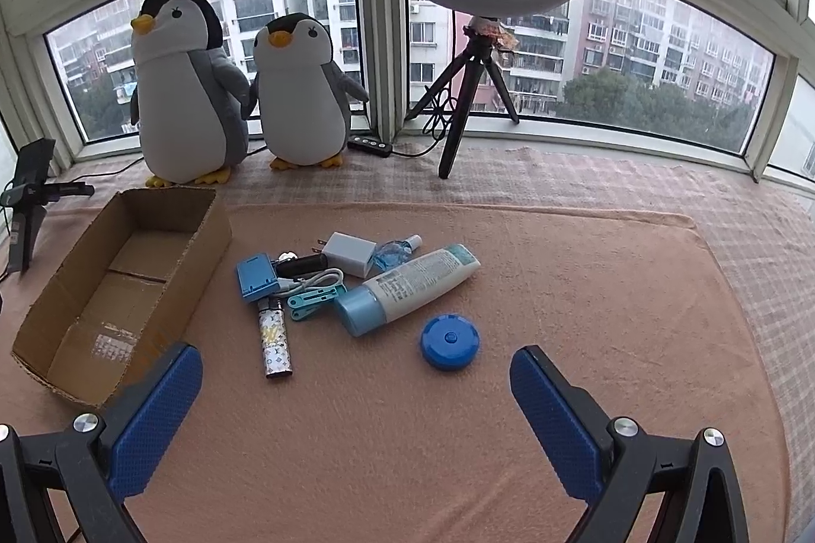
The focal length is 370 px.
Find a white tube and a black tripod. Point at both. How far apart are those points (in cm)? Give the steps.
White tube: pixel (397, 292), depth ≈ 30.8 cm
Black tripod: pixel (476, 60), depth ≈ 40.4 cm
Gap in the image plane ≈ 29.6 cm
Depth gap = 40.4 - 30.8 = 9.6 cm
Total distance = √(gap in the image plane² + depth gap²) = √(29.6² + 9.6²) = 31.1 cm
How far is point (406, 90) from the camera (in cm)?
53.0
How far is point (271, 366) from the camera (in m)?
0.284
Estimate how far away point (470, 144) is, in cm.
53.5
